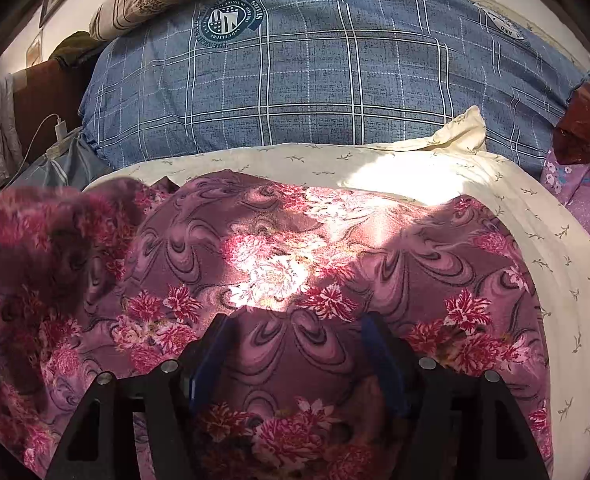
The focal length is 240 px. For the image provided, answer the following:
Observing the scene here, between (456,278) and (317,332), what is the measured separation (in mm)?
76

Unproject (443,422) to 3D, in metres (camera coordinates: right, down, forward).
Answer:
(0.040, 0.048, 0.041)

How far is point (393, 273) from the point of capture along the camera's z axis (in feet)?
0.381

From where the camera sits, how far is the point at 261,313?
11.3cm

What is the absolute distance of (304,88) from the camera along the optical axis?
0.353m

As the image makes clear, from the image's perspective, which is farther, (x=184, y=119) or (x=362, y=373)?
(x=184, y=119)

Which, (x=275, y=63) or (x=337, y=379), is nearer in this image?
(x=337, y=379)

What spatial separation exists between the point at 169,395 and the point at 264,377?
4.6 cm

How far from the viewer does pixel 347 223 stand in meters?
0.152

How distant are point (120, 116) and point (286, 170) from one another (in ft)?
1.573

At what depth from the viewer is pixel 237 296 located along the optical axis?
0.121 metres

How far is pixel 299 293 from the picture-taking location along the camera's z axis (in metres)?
0.117

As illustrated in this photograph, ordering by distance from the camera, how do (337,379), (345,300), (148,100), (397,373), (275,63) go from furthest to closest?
(148,100) → (275,63) → (345,300) → (337,379) → (397,373)

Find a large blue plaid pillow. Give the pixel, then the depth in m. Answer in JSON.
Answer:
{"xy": [311, 82], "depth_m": 0.348}

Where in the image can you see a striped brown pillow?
(141, 4)

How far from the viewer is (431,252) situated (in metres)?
0.119

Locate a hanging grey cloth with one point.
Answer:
[0, 129]

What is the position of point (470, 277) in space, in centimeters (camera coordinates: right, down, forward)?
(9.1, 1.8, 10.0)

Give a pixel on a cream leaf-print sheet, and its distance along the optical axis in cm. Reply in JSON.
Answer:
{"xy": [330, 161], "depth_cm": 30.4}

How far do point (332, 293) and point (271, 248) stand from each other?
0.145ft

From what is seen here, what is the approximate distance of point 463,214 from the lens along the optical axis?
14.8 cm
